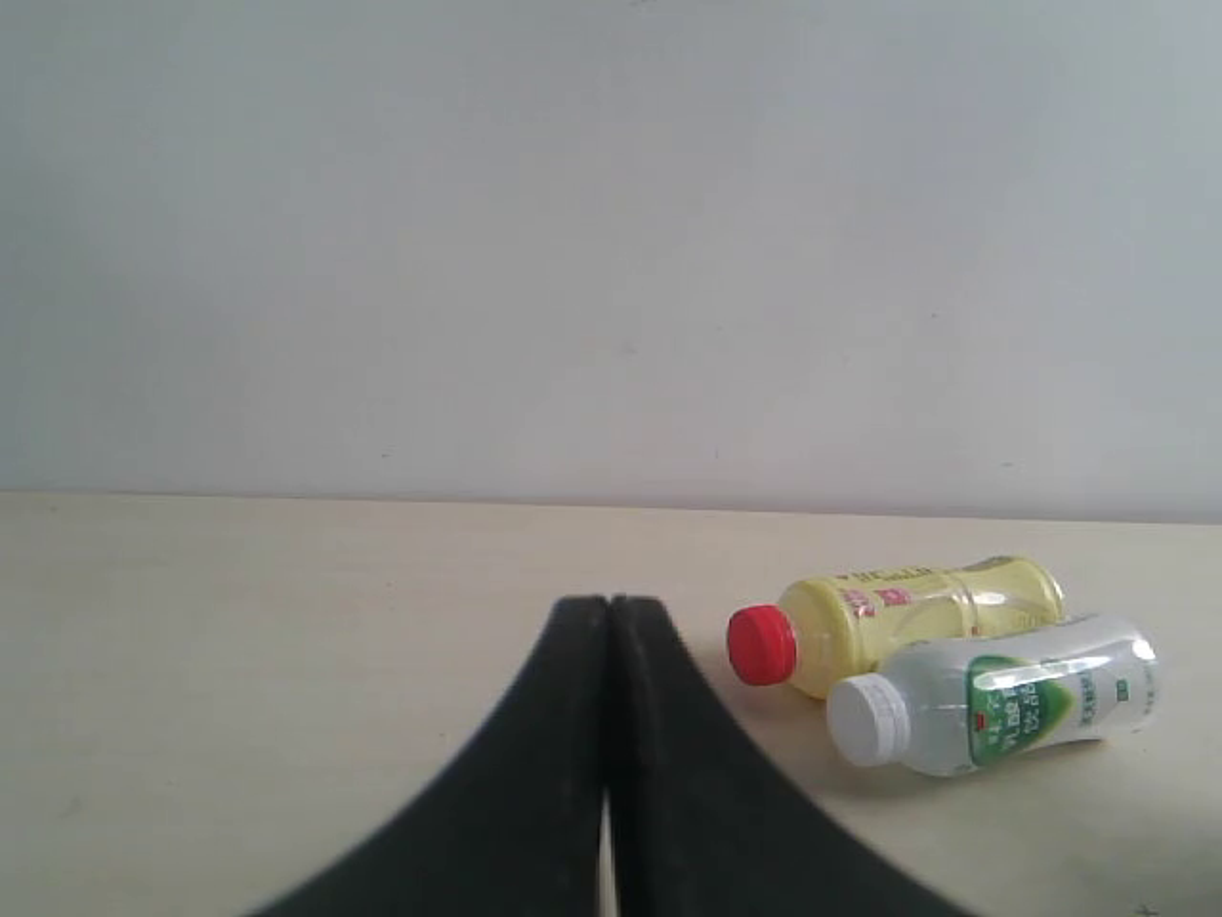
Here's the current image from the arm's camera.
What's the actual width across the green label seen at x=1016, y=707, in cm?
4.1 centimetres.
